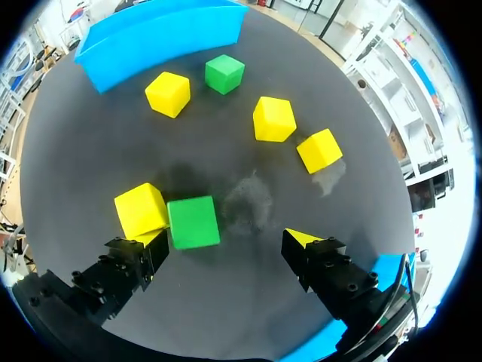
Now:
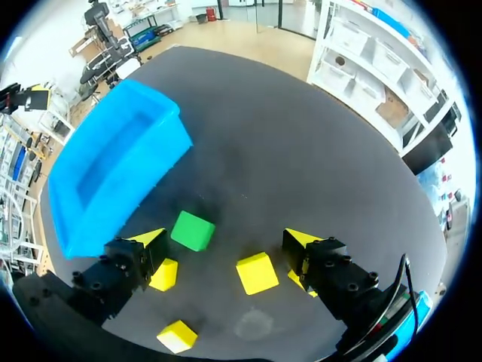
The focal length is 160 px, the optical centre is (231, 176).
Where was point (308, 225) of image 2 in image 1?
[317, 115]
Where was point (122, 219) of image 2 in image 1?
[153, 58]
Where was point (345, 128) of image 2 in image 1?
[352, 89]
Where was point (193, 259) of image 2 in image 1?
[209, 97]
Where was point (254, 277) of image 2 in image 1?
[277, 105]
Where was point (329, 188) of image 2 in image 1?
[335, 106]
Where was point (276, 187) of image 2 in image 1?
[296, 82]
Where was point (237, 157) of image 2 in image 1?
[271, 58]
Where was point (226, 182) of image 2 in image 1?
[259, 64]
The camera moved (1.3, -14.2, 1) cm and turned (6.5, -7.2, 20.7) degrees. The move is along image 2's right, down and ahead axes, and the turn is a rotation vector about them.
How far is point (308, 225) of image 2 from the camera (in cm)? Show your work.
Match in image 1: (317, 115)
Lens distortion: too large to triangulate
Depth ≈ 14.8 cm
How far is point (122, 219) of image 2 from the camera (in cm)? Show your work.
Match in image 1: (153, 58)
Lens distortion: too large to triangulate
Depth ≈ 15.9 cm
